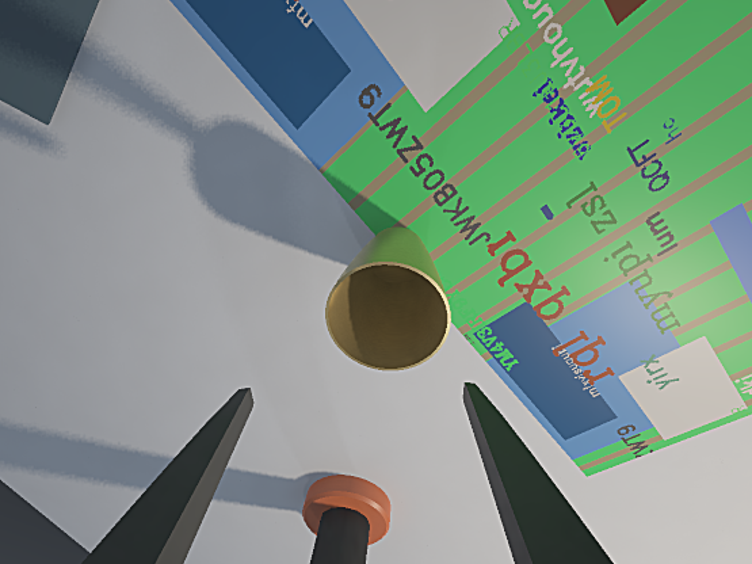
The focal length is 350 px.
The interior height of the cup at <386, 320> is 83 mm.
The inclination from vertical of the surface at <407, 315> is 6 degrees.
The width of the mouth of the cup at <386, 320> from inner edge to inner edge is 55 mm.
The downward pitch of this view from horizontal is 65 degrees.
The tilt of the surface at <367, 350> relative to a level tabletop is 87 degrees.
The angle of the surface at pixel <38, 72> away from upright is 63 degrees.
